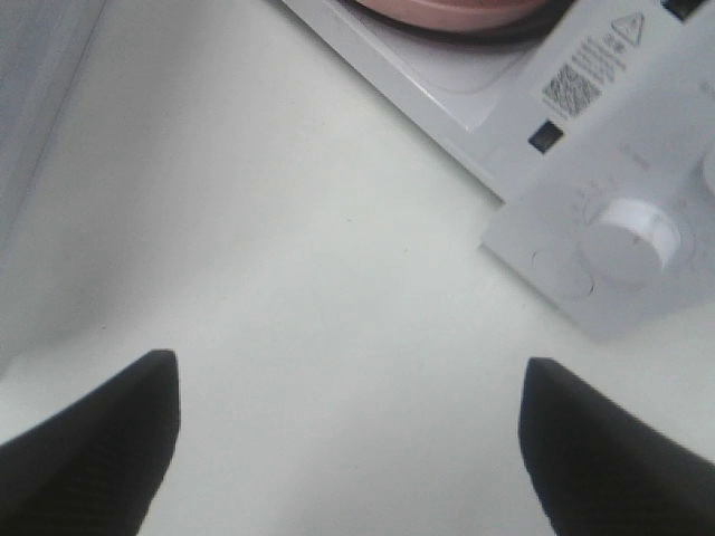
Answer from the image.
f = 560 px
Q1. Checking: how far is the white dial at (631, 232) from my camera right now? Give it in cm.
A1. 24.2

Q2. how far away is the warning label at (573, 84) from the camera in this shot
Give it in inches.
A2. 8.8

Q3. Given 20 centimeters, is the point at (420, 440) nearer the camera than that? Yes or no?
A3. No

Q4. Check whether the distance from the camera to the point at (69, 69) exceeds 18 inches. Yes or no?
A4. No

